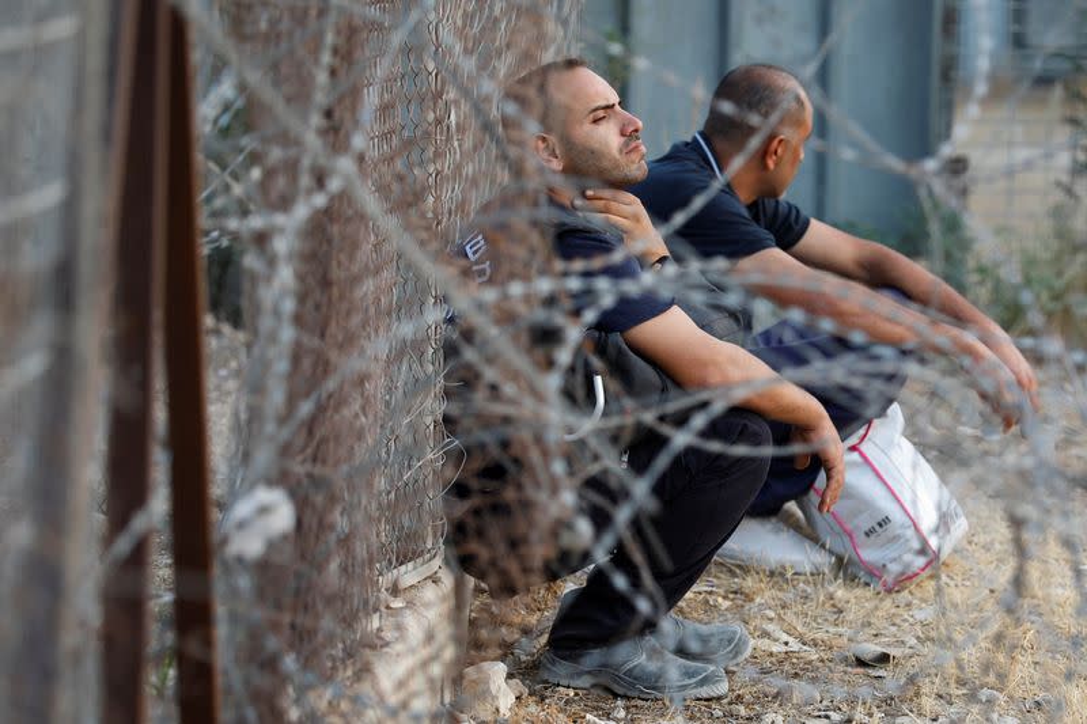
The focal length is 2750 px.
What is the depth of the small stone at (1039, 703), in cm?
631.1
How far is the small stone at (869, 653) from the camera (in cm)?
683.6
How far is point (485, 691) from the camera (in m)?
5.926
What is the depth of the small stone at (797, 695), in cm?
649.2
